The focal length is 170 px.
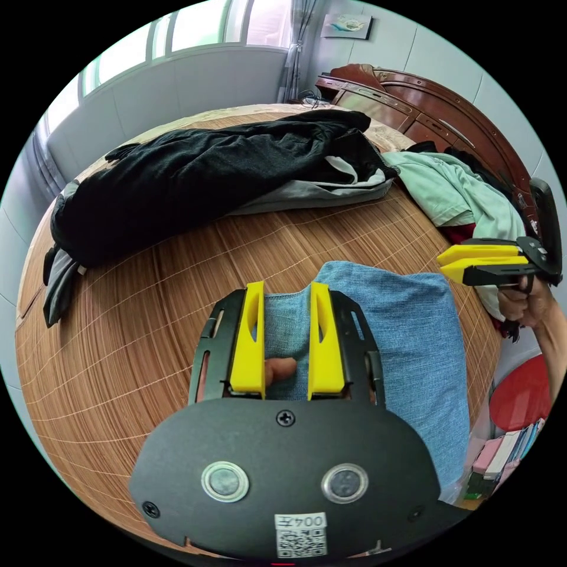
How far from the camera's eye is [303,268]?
26.7 centimetres

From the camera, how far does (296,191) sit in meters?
0.27

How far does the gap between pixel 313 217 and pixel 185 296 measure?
0.908 ft

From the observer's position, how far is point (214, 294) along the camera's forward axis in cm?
23.1

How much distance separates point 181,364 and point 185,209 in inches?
9.12

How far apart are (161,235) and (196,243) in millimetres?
70

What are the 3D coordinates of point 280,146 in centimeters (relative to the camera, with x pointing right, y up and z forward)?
(-1.1, 32.7, 30.0)

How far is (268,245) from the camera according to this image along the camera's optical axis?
0.28 meters

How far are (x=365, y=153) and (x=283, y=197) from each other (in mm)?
353

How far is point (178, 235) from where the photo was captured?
0.858 ft

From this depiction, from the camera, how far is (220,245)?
0.870 feet

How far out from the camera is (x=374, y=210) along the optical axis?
36.3 cm

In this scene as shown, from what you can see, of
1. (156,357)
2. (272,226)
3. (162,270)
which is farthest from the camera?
(272,226)

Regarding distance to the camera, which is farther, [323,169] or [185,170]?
[323,169]

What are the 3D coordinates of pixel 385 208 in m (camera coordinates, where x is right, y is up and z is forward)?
(0.273, 0.220, 0.378)

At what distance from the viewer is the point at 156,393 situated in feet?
0.53

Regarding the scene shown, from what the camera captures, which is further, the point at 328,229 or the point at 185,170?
the point at 328,229

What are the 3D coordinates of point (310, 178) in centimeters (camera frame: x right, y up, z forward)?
(5.1, 22.8, 30.0)

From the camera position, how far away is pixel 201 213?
24.3 centimetres

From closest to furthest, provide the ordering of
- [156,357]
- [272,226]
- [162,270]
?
[156,357] → [162,270] → [272,226]

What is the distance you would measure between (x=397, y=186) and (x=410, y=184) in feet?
0.19

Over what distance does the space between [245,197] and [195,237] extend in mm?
113
